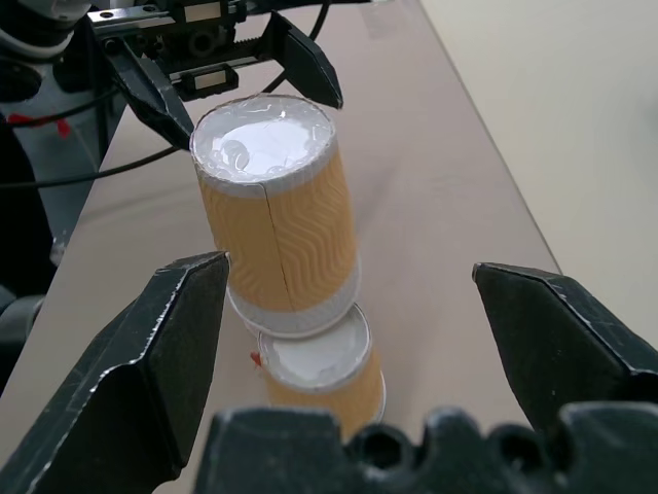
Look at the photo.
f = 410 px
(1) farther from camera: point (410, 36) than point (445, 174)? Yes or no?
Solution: Yes
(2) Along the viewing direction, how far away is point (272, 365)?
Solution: 18.4cm or so.
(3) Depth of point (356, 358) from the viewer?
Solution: Its depth is about 18.3cm.
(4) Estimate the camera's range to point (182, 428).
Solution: 6.7cm.
